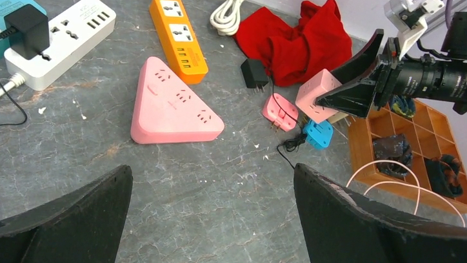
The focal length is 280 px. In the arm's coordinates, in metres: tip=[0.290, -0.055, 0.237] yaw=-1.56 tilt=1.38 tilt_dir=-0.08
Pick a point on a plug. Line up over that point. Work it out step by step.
Plug: pixel (27, 20)
Going straight down, the gripper lands at: (132, 230)
Error right in the image ≈ -0.150 m
Error up in the image ≈ 0.192 m
Image right, in the arm's axes = (cos(yaw), sin(yaw)) = (cos(-1.56), sin(-1.56)) = (0.011, -1.000)
Image up, in the arm's axes = (-sin(yaw), cos(yaw)) = (1.000, 0.011)
Move = error right × image right + error up × image up = -0.150 × (0.011, -1.000) + 0.192 × (1.000, 0.011) = (0.190, 0.152) m
New position = tip + move = (0.290, -0.055) + (0.190, 0.152) = (0.480, 0.097) m
Length of the move = √(0.190² + 0.152²) = 0.243 m
Lined up before the move (within 0.02 m)? 0.243 ≥ 0.02, so no
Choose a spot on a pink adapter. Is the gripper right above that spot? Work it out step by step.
Pink adapter: pixel (173, 117)
Going straight down, the gripper lands at: (132, 230)
Error right in the image ≈ 0.029 m
Error up in the image ≈ 0.140 m
Image right, in the arm's axes = (cos(yaw), sin(yaw)) = (cos(-1.56), sin(-1.56)) = (0.011, -1.000)
Image up, in the arm's axes = (-sin(yaw), cos(yaw)) = (1.000, 0.011)
Move = error right × image right + error up × image up = 0.029 × (0.011, -1.000) + 0.140 × (1.000, 0.011) = (0.140, -0.027) m
New position = tip + move = (0.290, -0.055) + (0.140, -0.027) = (0.430, -0.082) m
Length of the move = √(0.140² + (-0.027)²) = 0.143 m
Lined up (within 0.02 m)? 0.143 ≥ 0.02, so no
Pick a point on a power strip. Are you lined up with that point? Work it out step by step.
Power strip: pixel (80, 27)
Going straight down, the gripper lands at: (132, 230)
Error right in the image ≈ -0.107 m
Error up in the image ≈ 0.249 m
Image right, in the arm's axes = (cos(yaw), sin(yaw)) = (cos(-1.56), sin(-1.56)) = (0.011, -1.000)
Image up, in the arm's axes = (-sin(yaw), cos(yaw)) = (1.000, 0.011)
Move = error right × image right + error up × image up = -0.107 × (0.011, -1.000) + 0.249 × (1.000, 0.011) = (0.248, 0.110) m
New position = tip + move = (0.290, -0.055) + (0.248, 0.110) = (0.538, 0.055) m
Length of the move = √(0.248² + 0.110²) = 0.271 m
Lined up (within 0.02 m)? 0.271 ≥ 0.02, so no
